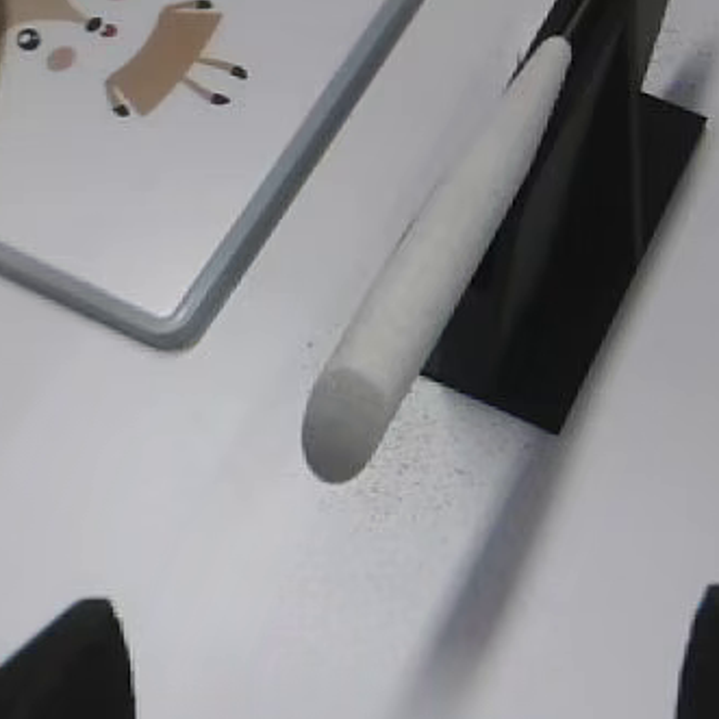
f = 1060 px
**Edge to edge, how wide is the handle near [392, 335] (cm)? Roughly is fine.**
Maybe 2 cm.

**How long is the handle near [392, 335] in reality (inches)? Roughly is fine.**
5 in, roughly.

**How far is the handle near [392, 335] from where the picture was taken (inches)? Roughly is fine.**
Maybe 9 in.

